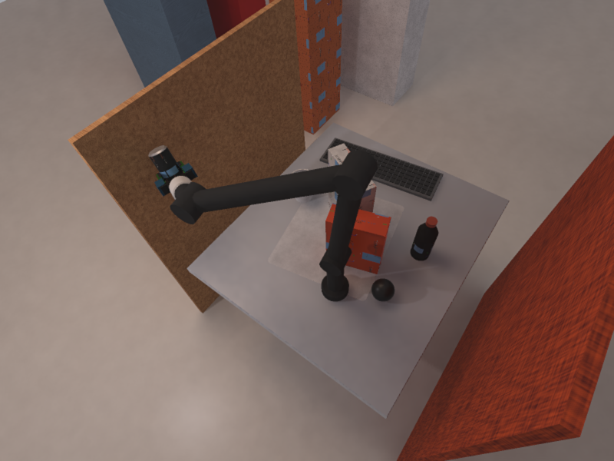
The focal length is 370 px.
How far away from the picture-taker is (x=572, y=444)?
1401mm

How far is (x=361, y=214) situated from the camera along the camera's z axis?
1011 mm

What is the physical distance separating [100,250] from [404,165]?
1.625 m

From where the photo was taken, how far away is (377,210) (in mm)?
1281

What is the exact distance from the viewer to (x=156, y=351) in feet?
5.513

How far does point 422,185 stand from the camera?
1309 millimetres

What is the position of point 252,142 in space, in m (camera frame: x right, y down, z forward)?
(-0.209, -0.340, 1.446)

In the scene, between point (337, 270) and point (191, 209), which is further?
point (337, 270)

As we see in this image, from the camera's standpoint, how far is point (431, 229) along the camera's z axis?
104.5 centimetres

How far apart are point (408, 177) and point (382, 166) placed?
0.343 ft

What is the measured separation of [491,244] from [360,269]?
1.065 metres

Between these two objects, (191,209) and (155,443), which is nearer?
(191,209)

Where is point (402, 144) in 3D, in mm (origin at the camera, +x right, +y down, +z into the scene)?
(593, -536, 2320)

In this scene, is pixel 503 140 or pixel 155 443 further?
pixel 503 140

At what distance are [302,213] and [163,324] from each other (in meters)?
0.945

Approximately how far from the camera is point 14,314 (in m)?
1.818

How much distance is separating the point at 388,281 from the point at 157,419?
3.752ft

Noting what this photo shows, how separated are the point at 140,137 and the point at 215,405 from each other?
1.108 metres

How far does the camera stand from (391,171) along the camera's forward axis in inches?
53.25

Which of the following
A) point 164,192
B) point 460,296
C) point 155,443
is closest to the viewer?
point 164,192

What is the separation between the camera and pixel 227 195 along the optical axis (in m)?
0.749

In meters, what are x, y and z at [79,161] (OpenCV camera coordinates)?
(-1.452, -0.438, 2.386)

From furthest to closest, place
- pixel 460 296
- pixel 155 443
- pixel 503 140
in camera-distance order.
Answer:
pixel 503 140 > pixel 460 296 > pixel 155 443
